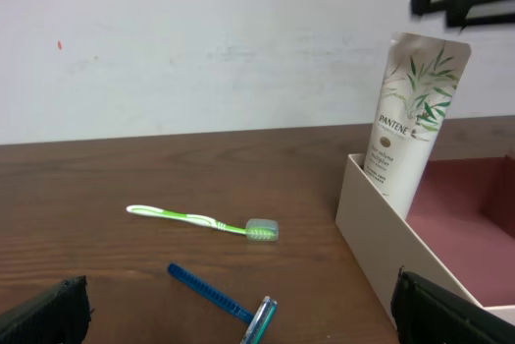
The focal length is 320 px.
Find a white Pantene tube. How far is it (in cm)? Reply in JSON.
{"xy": [427, 59], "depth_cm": 23.9}
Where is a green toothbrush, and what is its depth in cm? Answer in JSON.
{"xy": [262, 229], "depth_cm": 35.6}
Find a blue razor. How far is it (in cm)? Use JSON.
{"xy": [257, 319], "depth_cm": 25.9}
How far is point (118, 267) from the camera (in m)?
0.325
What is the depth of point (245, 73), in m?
0.568
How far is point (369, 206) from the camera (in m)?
0.305
